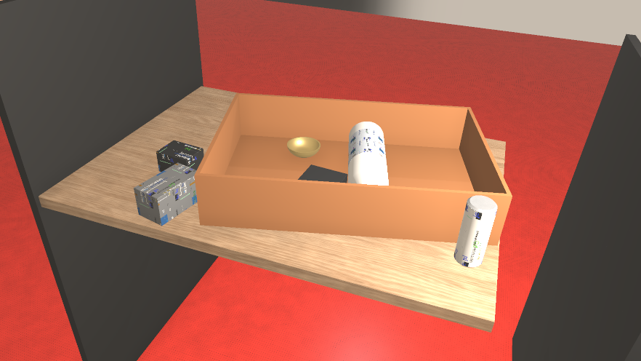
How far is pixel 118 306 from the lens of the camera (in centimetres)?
143.7

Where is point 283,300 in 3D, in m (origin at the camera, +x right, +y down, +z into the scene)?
(-0.136, 0.444, 1.835)

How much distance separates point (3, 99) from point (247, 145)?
1.787ft

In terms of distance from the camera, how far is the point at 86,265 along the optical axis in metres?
1.267

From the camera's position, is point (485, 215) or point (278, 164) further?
point (278, 164)

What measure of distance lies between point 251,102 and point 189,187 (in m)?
0.342

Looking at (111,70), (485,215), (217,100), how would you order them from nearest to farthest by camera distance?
(485,215), (111,70), (217,100)

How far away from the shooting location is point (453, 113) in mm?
1269

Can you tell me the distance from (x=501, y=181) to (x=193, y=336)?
118.1cm

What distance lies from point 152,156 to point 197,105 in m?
0.312

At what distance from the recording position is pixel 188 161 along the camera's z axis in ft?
3.689

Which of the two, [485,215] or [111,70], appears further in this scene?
[111,70]

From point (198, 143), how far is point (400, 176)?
1.733 feet

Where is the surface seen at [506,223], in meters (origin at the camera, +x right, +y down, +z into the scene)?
(0.857, 0.199, 2.291)

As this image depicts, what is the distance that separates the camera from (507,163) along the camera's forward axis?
9.056 feet

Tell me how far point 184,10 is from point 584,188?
46.46 inches

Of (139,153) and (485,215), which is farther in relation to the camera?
(139,153)

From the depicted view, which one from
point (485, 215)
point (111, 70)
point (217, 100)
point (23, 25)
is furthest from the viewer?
point (217, 100)

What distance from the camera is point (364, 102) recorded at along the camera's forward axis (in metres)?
1.267

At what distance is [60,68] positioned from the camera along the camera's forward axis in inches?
41.50

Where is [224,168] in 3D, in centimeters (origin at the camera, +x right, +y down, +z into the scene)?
(-22.5, -2.8, 116.1)

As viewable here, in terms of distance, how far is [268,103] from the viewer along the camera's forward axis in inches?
50.53

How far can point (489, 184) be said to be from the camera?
1.045m
